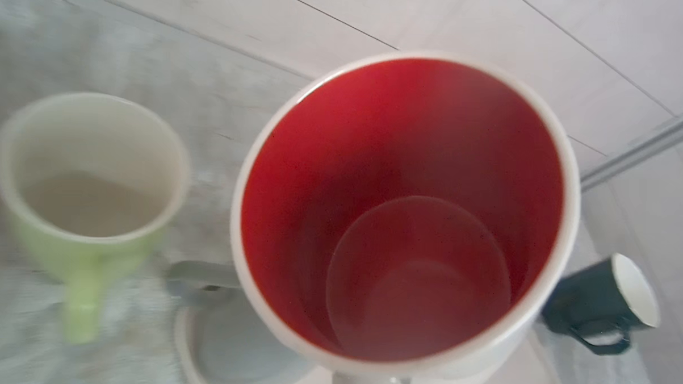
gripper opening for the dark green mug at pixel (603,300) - 117 mm.
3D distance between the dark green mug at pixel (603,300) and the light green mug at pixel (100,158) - 527 mm.
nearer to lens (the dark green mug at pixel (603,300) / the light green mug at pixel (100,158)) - The light green mug.
